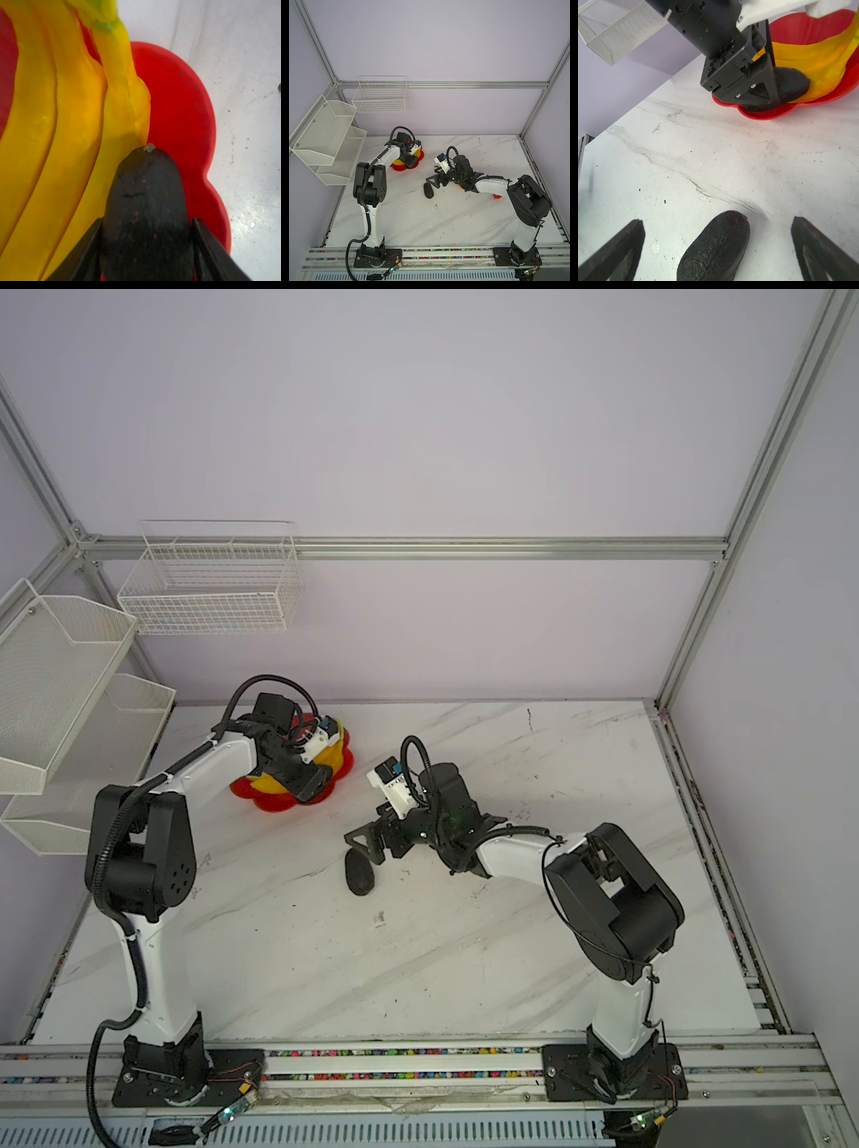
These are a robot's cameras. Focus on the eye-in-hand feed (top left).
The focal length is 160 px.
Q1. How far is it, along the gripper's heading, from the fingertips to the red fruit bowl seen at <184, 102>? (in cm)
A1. 3.6 cm

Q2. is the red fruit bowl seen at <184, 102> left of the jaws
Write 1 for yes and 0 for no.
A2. 0

